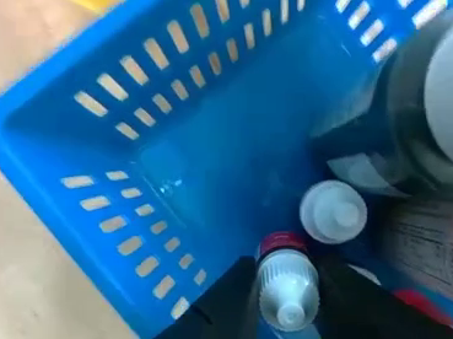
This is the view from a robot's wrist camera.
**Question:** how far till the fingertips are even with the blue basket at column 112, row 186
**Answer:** 1.8cm

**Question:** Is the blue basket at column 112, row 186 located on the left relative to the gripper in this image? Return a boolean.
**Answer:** true

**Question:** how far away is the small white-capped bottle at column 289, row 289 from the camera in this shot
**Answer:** 9.1cm

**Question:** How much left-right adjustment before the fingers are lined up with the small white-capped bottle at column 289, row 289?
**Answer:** left: 0.3cm

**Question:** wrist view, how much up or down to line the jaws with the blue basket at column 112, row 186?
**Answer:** up: 2.1cm

